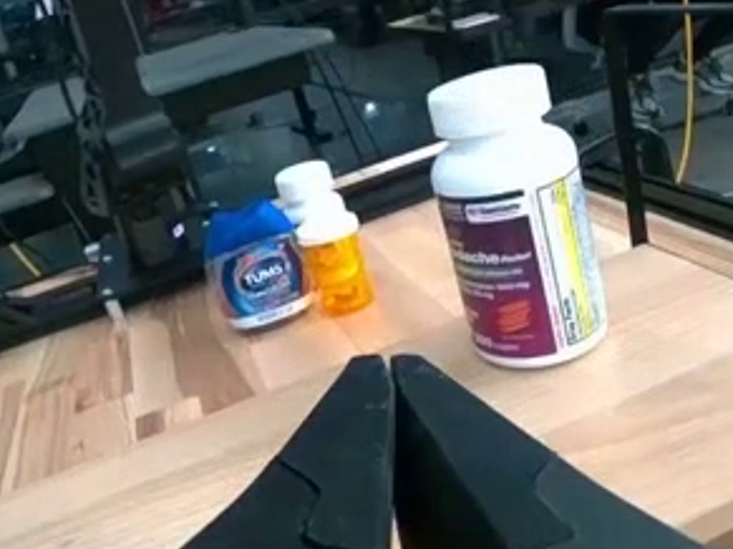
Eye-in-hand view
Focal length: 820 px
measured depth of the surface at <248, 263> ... 0.576 m
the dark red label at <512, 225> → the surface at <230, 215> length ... 0.294 m
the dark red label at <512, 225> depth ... 0.342 m
